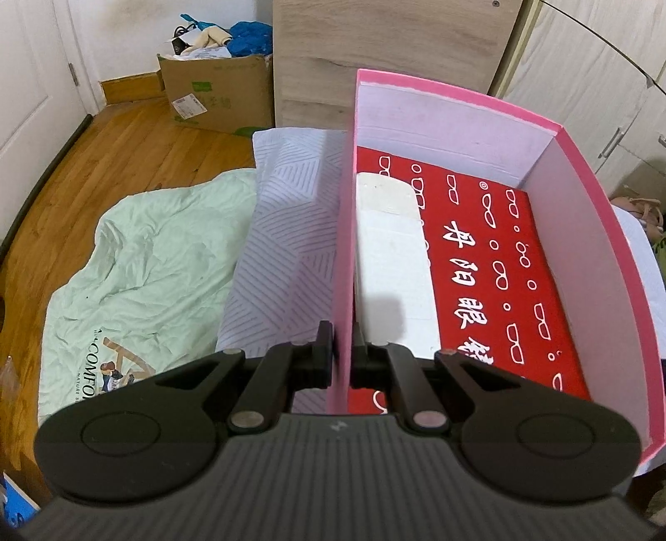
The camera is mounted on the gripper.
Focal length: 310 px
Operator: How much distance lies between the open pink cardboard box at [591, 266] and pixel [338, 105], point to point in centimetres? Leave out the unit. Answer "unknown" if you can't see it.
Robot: 59.7
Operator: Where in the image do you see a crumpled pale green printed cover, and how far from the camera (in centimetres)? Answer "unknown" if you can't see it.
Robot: [137, 271], 55.7 cm
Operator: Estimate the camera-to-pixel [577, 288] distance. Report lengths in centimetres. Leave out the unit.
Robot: 20.8
